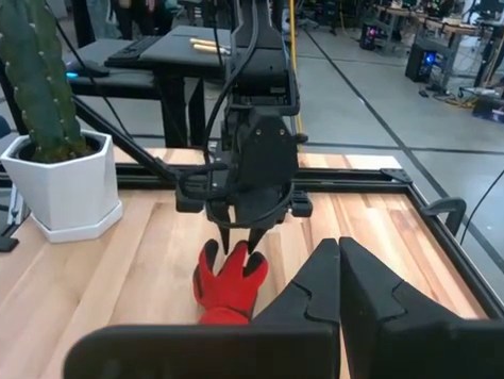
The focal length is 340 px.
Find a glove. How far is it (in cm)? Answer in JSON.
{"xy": [225, 292], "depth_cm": 42.3}
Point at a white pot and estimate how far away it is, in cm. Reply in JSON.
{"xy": [67, 190], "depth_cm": 49.0}
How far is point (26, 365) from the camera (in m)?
0.377
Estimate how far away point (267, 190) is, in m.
0.393
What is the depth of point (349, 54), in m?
6.251
